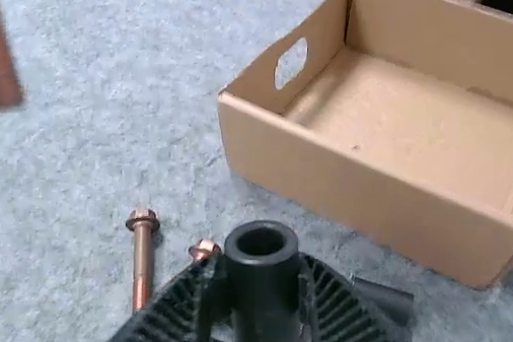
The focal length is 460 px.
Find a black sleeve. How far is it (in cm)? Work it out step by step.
Position in the image: (262, 272)
Endpoints: (231, 291), (297, 291)
Apparent size = 297 − 231 = 66 px
Real size ≈ 1.8 cm
Depth = focal length × real size ÷ apparent size = 460 × 1.8 ÷ 66 = 12.5 cm
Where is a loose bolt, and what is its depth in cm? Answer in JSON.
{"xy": [140, 257], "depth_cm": 27.8}
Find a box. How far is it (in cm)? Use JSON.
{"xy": [368, 196], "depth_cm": 26.1}
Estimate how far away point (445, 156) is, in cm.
33.0
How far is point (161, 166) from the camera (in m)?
0.333
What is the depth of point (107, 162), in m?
0.338
